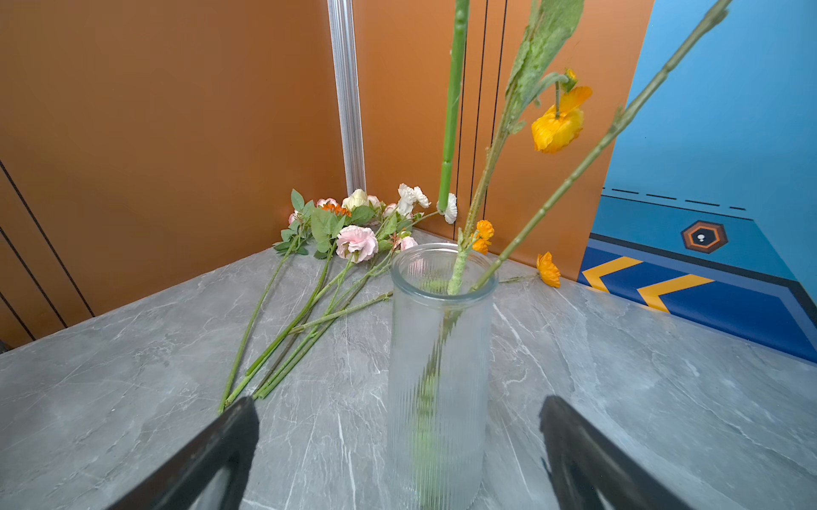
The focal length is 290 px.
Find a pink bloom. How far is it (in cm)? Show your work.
Pixel: (355, 238)
Endpoints: (337, 243), (377, 245)
Size in pixels = √((377 − 337)² + (245 − 243)²) = 40 px
Actual size ≈ 7.5 cm
Depth = focal length × actual size / size in pixels = 290 × 7.5 / 40 = 54.4 cm
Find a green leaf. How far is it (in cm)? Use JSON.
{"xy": [296, 197], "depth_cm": 72.5}
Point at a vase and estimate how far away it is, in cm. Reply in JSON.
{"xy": [441, 326], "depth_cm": 16.5}
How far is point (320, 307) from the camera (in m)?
0.476
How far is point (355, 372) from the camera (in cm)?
36.2
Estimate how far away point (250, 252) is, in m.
0.710
